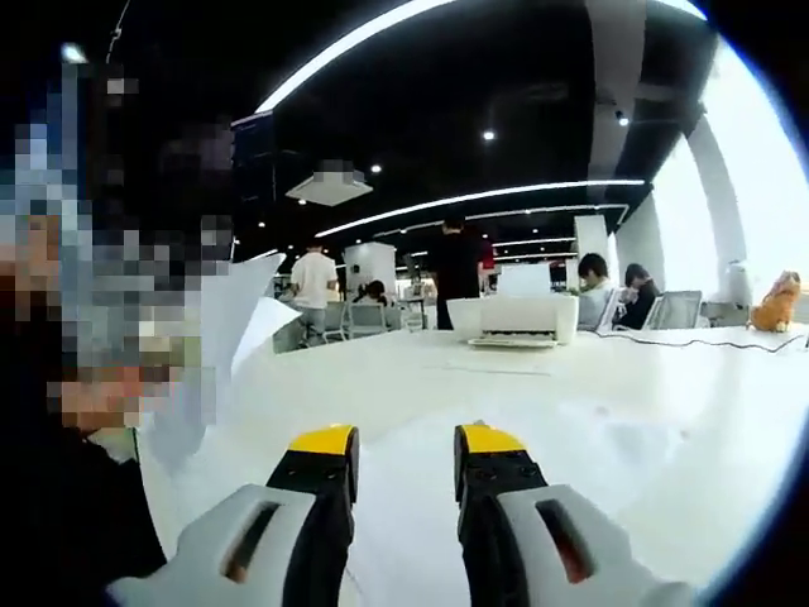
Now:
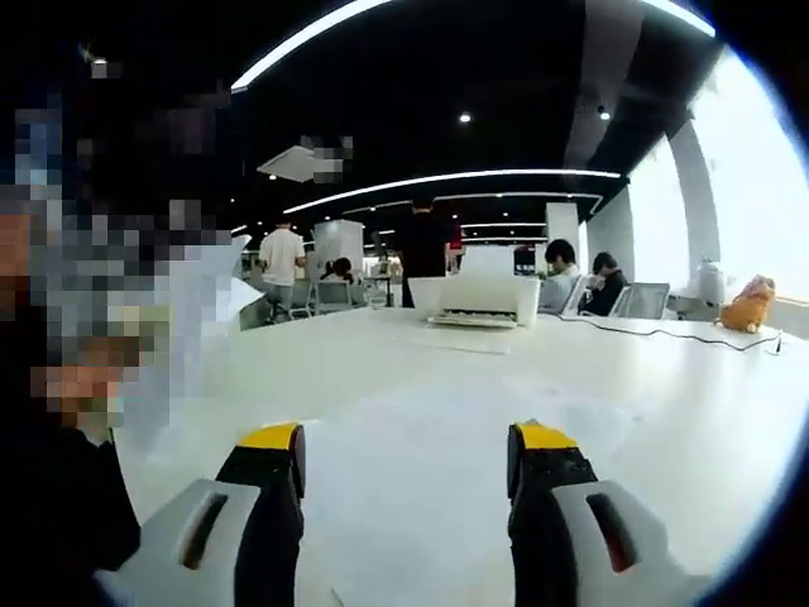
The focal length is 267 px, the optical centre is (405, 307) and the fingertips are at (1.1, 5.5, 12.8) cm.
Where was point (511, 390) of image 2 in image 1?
[556, 410]
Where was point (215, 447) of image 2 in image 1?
[252, 470]
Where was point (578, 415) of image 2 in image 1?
[625, 434]
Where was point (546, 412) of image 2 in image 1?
[593, 432]
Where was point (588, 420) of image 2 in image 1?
[635, 438]
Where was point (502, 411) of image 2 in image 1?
[547, 432]
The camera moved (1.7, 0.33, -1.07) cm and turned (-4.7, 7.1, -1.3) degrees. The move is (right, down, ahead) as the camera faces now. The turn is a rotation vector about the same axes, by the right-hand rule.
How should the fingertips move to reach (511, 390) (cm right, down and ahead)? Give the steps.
In image 1: (556, 410)
Lens distortion: too large to triangulate
Depth ~ 32.9 cm
Right of the camera ~ 14.4 cm
Down from the camera ~ 11.2 cm
From the fingertips = (right, down, depth) - fingertips = (14.4, 11.2, 32.9) - (1.1, 5.5, 12.8) = (13.3, 5.7, 20.1) cm
Between the fingers? no
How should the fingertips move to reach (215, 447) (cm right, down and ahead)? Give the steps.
In image 1: (252, 470)
Lens distortion: too large to triangulate
Depth ~ 18.0 cm
Right of the camera ~ -18.1 cm
Down from the camera ~ 13.3 cm
From the fingertips = (right, down, depth) - fingertips = (-18.1, 13.3, 18.0) - (1.1, 5.5, 12.8) = (-19.2, 7.8, 5.2) cm
Between the fingers? no
